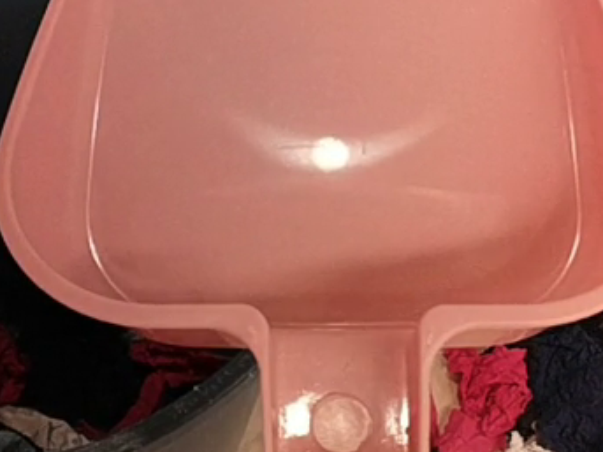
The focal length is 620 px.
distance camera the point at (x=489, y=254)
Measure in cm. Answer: Approximately 13.8 cm.
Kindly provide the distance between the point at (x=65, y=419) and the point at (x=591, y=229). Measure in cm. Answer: Around 33.0 cm.
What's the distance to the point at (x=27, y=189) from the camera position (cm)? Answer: Its depth is about 11.9 cm.
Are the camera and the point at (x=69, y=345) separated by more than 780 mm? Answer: No
